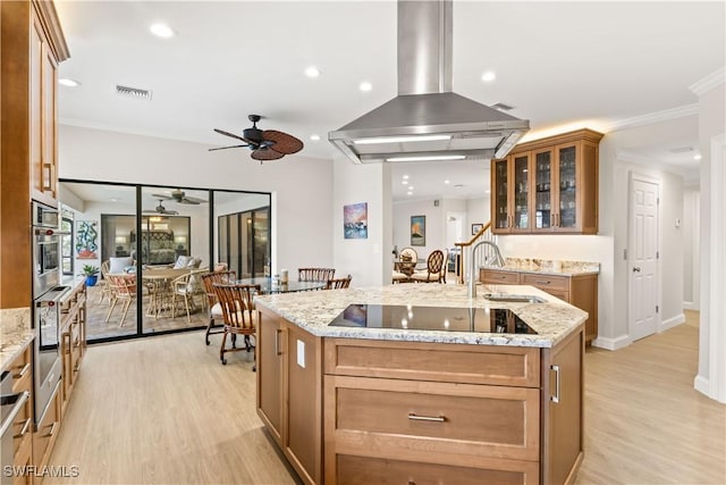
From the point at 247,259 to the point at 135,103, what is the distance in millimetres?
2613

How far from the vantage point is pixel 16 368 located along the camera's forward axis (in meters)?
1.57

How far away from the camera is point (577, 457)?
1926 mm

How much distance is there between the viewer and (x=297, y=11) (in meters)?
2.25

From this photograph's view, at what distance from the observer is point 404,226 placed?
1277 cm

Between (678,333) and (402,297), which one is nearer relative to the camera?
(402,297)

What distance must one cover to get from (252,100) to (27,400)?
115 inches

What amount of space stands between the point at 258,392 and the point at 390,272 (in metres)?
3.19

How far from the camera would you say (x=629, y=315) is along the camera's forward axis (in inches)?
180

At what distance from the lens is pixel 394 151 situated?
242 cm

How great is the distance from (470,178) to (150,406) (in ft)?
23.6

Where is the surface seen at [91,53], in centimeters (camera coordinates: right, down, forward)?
(-199, -138, 275)

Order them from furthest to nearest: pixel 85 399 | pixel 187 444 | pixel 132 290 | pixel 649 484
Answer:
pixel 132 290 → pixel 85 399 → pixel 187 444 → pixel 649 484

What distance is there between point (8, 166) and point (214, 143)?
3.56m

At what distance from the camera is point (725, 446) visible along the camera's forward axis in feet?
7.70

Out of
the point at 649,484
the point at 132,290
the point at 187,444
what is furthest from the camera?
the point at 132,290

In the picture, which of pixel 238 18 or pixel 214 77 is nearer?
pixel 238 18

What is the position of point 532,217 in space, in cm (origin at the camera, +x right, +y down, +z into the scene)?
(215, -32, 477)

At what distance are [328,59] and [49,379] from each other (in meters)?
2.68

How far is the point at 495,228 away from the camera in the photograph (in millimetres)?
5297

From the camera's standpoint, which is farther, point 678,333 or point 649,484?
point 678,333

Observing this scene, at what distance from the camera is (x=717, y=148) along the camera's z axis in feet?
9.98

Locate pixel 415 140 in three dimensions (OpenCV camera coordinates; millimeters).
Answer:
(286, -554, 2043)
